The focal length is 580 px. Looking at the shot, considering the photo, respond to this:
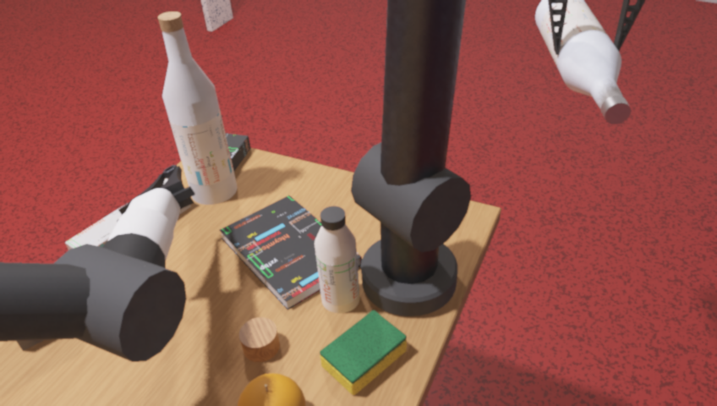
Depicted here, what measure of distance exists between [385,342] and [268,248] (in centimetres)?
24.2

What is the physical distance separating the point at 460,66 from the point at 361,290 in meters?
2.12

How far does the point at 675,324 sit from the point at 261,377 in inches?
51.23

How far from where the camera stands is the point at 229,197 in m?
0.95

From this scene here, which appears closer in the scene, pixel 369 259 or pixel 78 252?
pixel 78 252

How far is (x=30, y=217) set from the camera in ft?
6.49

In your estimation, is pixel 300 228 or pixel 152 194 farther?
pixel 300 228

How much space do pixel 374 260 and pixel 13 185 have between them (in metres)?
1.87

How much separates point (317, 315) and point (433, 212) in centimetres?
22.0

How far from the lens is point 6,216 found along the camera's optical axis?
1992mm

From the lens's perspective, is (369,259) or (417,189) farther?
(369,259)

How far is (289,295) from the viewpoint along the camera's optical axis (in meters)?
0.76

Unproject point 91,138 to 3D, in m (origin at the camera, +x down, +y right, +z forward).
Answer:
(-0.264, -1.088, 2.360)

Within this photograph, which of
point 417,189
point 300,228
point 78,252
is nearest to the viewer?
point 78,252

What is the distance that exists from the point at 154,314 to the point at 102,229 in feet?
1.29

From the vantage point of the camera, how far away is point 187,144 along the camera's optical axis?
872 millimetres

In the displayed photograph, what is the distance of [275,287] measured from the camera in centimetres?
77.5

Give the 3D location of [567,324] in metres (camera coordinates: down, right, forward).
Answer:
(0.321, 0.553, 1.530)

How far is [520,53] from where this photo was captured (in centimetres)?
277.9

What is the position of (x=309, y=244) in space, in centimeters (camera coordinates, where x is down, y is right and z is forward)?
(6.0, -7.0, 83.5)

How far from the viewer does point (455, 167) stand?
6.870 feet

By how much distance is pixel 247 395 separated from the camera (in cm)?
59.9

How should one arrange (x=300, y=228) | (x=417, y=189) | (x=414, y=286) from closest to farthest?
(x=417, y=189) < (x=414, y=286) < (x=300, y=228)
